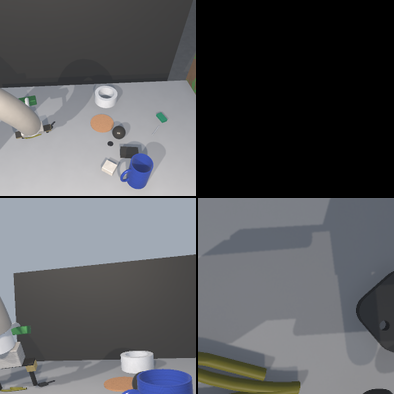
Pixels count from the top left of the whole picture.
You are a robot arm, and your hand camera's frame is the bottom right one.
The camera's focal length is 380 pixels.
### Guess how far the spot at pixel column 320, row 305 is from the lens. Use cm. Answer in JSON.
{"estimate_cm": 15.1}

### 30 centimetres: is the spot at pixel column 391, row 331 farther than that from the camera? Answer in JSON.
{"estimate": false}

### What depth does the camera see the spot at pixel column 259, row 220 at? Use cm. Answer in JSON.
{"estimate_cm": 14.5}

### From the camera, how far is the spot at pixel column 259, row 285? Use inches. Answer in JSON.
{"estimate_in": 5.7}

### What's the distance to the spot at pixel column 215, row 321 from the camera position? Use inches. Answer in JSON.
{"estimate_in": 5.6}

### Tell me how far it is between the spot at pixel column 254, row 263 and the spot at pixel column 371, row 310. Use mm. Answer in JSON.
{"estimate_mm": 48}

